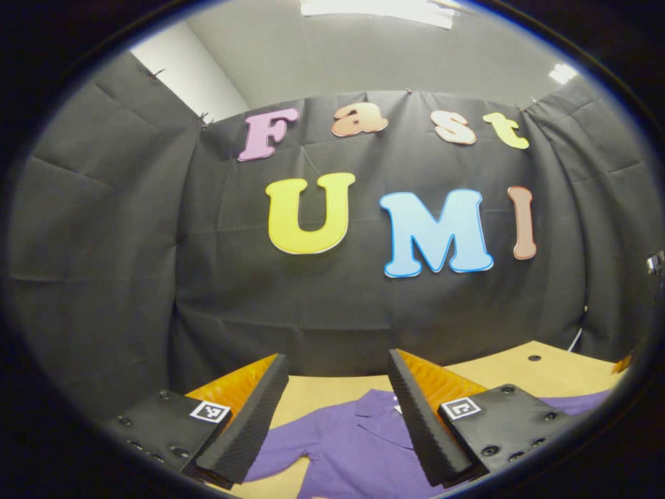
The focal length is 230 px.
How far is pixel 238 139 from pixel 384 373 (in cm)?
144.9

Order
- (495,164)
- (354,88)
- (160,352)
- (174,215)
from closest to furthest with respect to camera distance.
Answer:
(160,352), (495,164), (174,215), (354,88)

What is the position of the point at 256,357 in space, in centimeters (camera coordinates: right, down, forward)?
(-29.4, 46.8, 72.4)

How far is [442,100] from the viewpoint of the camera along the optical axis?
36.23 inches

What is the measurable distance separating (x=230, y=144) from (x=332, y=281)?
1.03 metres

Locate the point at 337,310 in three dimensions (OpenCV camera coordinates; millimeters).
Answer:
(15, 235, 722)

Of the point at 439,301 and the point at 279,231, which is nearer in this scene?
the point at 439,301

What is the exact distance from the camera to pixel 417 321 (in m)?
0.67

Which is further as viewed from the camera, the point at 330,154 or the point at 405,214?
the point at 330,154

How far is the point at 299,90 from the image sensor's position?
220.7cm

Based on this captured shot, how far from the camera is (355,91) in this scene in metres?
1.04

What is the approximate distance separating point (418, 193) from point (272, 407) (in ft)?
2.80

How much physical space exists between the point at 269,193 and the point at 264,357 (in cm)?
74.8

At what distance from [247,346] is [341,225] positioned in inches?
25.09

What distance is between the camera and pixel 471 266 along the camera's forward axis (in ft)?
2.21

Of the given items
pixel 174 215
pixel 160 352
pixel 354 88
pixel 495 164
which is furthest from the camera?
pixel 354 88

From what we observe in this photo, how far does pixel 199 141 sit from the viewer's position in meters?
1.09

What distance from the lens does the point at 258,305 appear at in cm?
76.8

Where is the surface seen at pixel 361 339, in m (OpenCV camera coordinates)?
(0.099, 0.344, 0.688)

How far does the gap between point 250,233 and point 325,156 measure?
0.49 m

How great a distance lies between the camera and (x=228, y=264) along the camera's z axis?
2.730ft

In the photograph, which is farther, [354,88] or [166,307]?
[354,88]

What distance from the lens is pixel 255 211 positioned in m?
0.88
